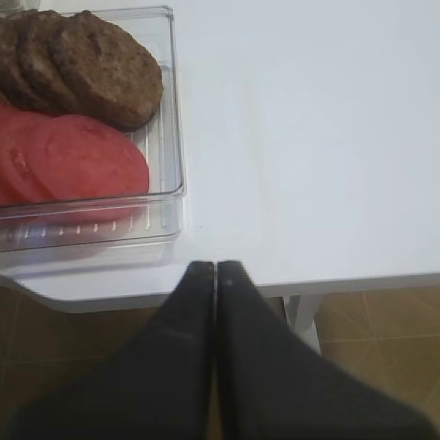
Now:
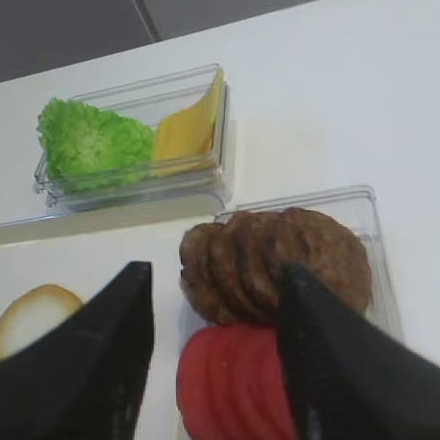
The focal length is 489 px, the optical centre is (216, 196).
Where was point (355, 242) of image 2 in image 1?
[150, 61]
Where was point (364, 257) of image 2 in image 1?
[157, 76]
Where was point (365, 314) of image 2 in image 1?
[151, 122]
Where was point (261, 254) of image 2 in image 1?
[46, 42]
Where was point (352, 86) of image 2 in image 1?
out of view
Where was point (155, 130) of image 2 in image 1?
out of view
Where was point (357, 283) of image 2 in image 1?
[146, 92]
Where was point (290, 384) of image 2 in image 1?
on the gripper
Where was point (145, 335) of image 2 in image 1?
on the gripper
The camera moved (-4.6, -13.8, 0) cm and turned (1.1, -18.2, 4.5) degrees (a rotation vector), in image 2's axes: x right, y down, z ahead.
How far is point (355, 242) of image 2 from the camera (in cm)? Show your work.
Same point in image 1: (150, 61)
Lens distortion: small
With the camera's turn undone = (150, 61) rotated by (-1.1, 18.2, -4.5) degrees = (296, 70)
Parallax in y = 70 - 242 = -172 px
Pixels from centre = 70 - 196 = -126 px
Depth = (focal length * move down - pixels from centre * move ahead) / parallax = (489 * (-13.8) - (-126) * 0) / (-172) = (-6748.2 - 0) / (-172) = -6748.2 / (-172) = 39.2 cm
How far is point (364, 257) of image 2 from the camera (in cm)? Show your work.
Same point in image 1: (157, 76)
Lens distortion: small
With the camera's turn undone = (157, 76) rotated by (-1.1, 18.2, -4.5) degrees = (305, 84)
Parallax in y = 84 - 257 = -173 px
Pixels from centre = 84 - 196 = -112 px
Depth = (focal length * move down - pixels from centre * move ahead) / parallax = (489 * (-13.8) - (-112) * 0) / (-173) = (-6748.2 - 0) / (-173) = -6748.2 / (-173) = 39.0 cm
